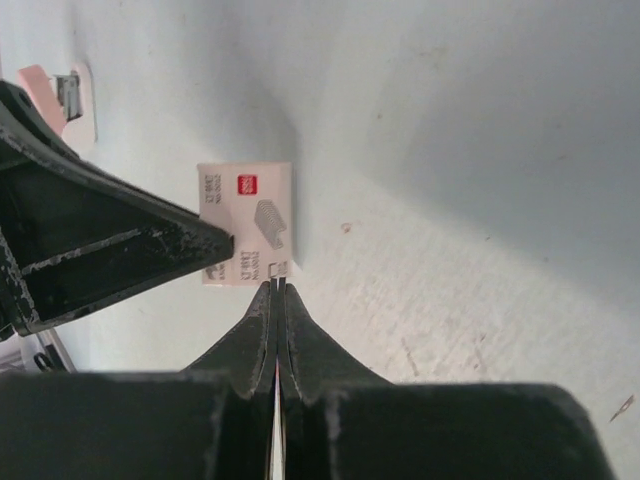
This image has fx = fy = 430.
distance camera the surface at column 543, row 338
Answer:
The depth is 139 millimetres.
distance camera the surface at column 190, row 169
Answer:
The depth is 250 millimetres.
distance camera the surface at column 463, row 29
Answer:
The depth is 133 millimetres.
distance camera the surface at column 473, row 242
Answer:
The depth is 147 millimetres.
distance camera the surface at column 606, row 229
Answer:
The depth is 121 millimetres.
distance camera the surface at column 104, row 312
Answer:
The depth is 419 millimetres.
